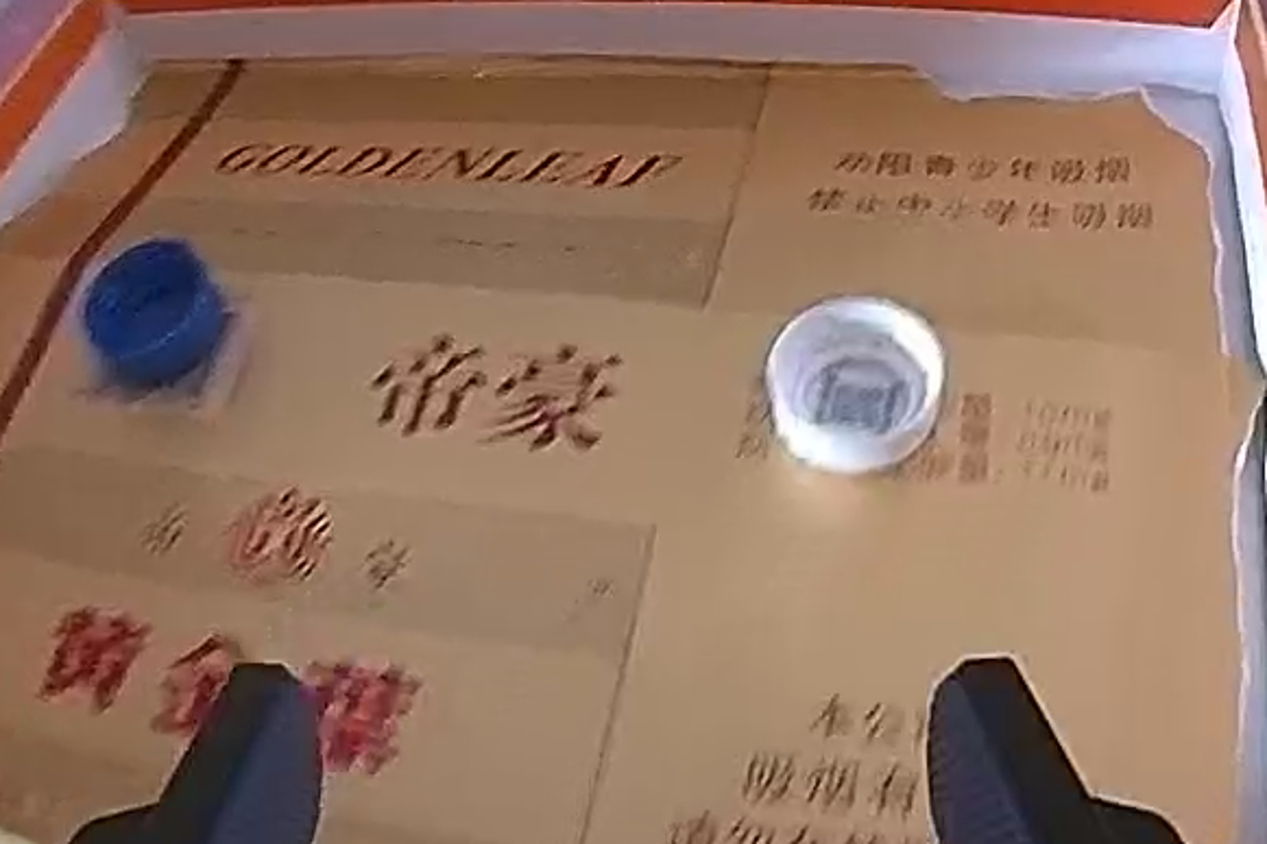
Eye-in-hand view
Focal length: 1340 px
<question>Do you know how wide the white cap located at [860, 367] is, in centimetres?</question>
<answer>It's about 3.1 centimetres across.</answer>
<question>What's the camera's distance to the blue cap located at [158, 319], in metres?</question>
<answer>Close to 0.271 metres.</answer>
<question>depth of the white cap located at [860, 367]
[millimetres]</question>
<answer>240 millimetres.</answer>
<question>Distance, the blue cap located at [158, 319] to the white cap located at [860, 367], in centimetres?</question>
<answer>Somewhere around 14.5 centimetres.</answer>
